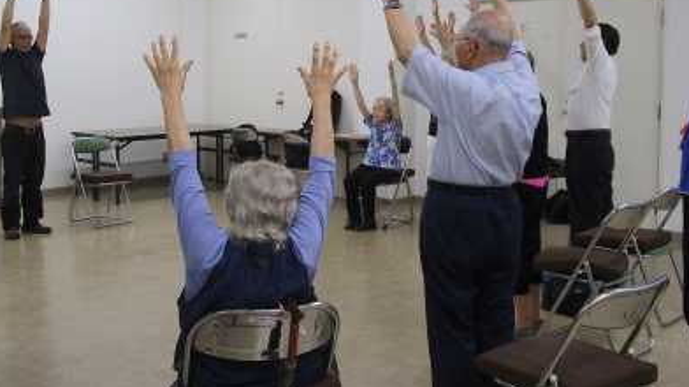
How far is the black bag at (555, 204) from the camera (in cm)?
712.9
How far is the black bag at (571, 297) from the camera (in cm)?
455.1
